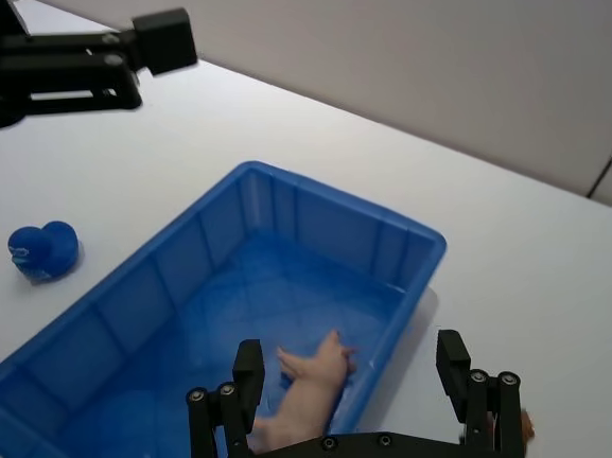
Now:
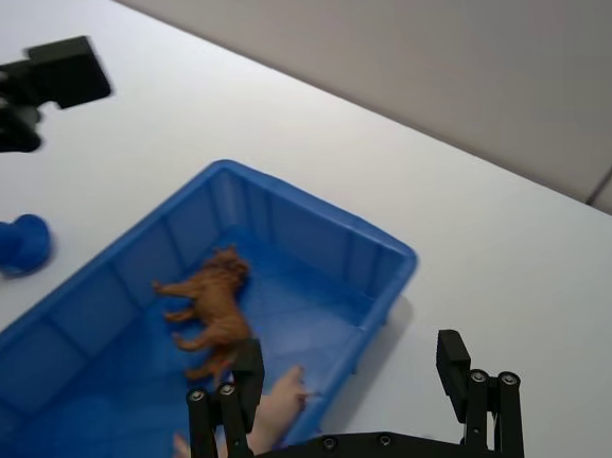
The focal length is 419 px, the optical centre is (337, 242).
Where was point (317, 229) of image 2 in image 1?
[345, 223]
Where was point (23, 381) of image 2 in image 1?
[69, 373]
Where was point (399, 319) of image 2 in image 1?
[427, 310]
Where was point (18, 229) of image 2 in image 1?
[48, 234]
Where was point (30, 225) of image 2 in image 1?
[59, 230]
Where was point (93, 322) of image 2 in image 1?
[133, 317]
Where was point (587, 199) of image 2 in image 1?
[587, 193]
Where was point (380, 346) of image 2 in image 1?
[410, 334]
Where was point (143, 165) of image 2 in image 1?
[162, 177]
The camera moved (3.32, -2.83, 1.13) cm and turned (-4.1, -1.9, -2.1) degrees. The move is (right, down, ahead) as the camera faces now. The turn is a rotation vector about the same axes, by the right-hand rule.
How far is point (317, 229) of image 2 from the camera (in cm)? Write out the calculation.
In image 1: (345, 223)
Lens distortion: small
With the camera's turn undone = (345, 223) rotated by (4.1, 1.9, 2.1) degrees = (360, 193)
Parallax in x = 360 - 317 = 43 px
Pixels from centre = 360 - 337 = 23 px
Depth = (focal length × move right - pixels from centre × move ahead) / parallax = (419 × 3.32 - 23 × 1.13) / 43 = (1391.08 - 25.99) / 43 = 1365.09 / 43 = 31.7 cm
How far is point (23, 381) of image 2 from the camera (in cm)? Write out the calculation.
In image 1: (69, 373)
Lens distortion: small
With the camera's turn undone = (69, 373) rotated by (4.1, 1.9, 2.1) degrees = (89, 329)
Parallax in x = 89 - 23 = 66 px
Pixels from centre = 89 - 337 = -248 px
Depth = (focal length × move right - pixels from centre × move ahead) / parallax = (419 × 3.32 - (-248) × 1.13) / 66 = (1391.08 - (-280.24)) / 66 = 1671.32 / 66 = 25.3 cm
